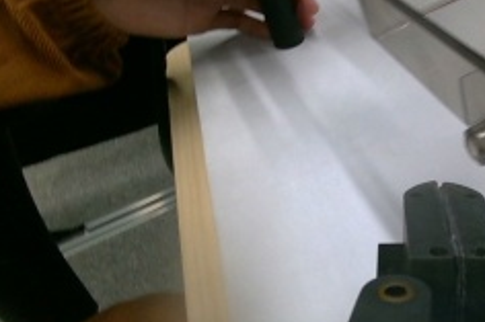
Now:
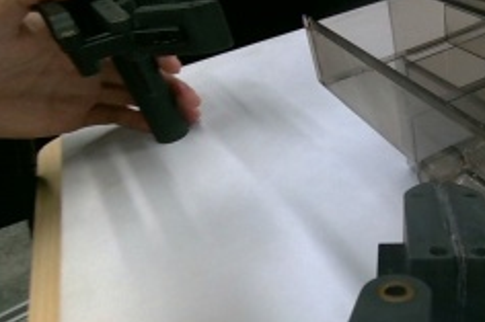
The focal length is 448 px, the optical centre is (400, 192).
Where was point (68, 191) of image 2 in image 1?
[201, 88]
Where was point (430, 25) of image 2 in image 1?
out of view
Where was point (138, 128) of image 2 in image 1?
[257, 34]
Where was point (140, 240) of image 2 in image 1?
[270, 134]
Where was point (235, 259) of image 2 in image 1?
[359, 155]
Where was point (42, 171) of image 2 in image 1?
[170, 73]
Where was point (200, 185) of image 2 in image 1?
[320, 88]
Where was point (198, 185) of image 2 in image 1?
[318, 88]
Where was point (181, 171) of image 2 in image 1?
[301, 74]
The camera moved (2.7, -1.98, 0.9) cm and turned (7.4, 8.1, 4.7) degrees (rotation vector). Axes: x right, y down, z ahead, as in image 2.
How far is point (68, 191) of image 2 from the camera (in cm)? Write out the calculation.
Match in image 1: (201, 88)
Lens distortion: small
Corrected for the turn = (201, 88) rotated by (-7.4, -8.1, -4.7) degrees = (118, 162)
Parallax in x = 118 − 68 = 50 px
Pixels from centre = 118 − 400 = -282 px
Depth = (focal length × move right − pixels from centre × move ahead) ÷ parallax = (448 × 2.7 − (-282) × 0.9) ÷ 50 = (1209.6 − (-253.8)) ÷ 50 = 1463.4 ÷ 50 = 29.3 cm
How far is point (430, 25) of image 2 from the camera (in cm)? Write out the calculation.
Match in image 1: out of view, so can't triangulate
Estimated depth ≈ 19.3 cm
